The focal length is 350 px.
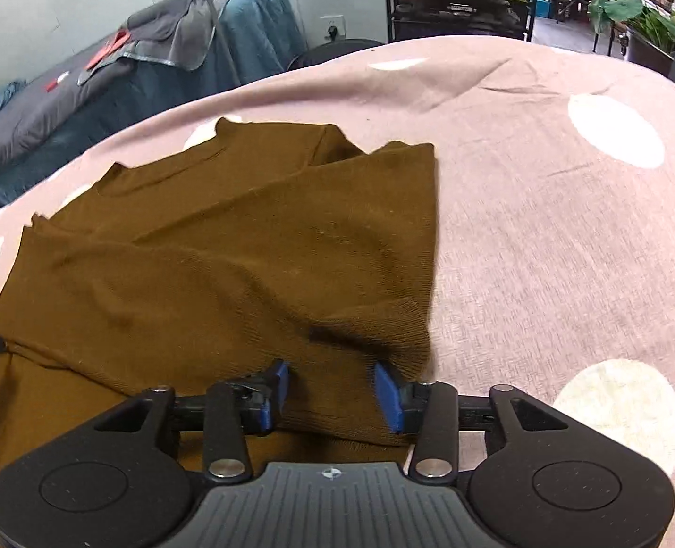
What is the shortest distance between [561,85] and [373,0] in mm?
1066

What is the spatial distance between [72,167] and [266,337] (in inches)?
18.03

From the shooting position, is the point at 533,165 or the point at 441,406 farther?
the point at 533,165

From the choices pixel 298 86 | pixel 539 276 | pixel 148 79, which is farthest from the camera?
pixel 148 79

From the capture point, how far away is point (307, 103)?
0.270 meters

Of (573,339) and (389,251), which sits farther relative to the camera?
(389,251)

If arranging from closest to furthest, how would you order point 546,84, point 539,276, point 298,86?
point 539,276 < point 546,84 < point 298,86

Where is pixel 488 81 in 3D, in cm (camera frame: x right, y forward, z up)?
(10.9, 20.7, 13.9)

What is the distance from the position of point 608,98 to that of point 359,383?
261 mm

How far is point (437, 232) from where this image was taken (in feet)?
0.592

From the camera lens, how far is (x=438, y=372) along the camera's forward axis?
0.478ft

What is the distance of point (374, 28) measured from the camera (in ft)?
3.311

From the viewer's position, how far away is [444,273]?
0.553 feet

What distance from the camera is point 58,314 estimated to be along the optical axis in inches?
7.17

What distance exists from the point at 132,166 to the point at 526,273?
14.63 inches

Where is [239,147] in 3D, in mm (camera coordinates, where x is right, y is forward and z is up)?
(-77, 254, 99)

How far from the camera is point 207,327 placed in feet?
0.500

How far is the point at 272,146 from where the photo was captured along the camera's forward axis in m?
0.241

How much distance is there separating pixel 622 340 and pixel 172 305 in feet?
0.727

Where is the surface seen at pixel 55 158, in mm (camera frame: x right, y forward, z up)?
(-830, 740, 346)

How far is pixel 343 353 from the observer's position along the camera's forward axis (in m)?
0.133

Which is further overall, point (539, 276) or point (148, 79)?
point (148, 79)

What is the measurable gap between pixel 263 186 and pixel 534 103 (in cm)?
19.1
